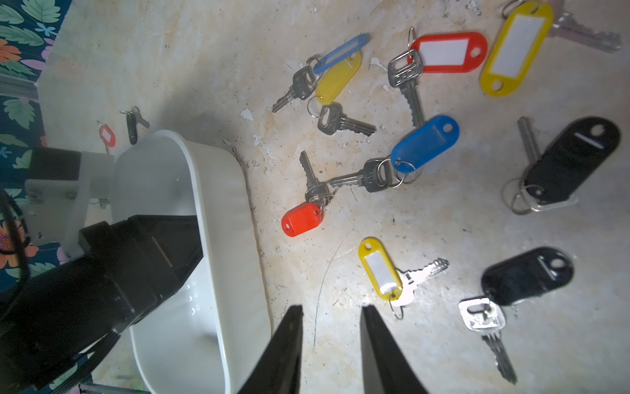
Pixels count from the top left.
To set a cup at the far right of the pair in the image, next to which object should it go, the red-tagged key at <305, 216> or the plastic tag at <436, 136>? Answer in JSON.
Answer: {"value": "the plastic tag"}
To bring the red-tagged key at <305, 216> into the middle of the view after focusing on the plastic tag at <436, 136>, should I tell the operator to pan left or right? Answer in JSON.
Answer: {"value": "left"}
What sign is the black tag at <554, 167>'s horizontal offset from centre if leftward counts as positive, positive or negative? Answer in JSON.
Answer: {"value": "negative"}
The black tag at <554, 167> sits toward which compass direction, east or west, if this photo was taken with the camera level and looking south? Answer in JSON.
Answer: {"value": "west"}
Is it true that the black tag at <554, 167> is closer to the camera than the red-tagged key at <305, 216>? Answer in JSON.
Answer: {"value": "yes"}
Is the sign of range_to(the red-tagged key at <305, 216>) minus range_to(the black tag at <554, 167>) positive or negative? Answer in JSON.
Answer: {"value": "positive"}
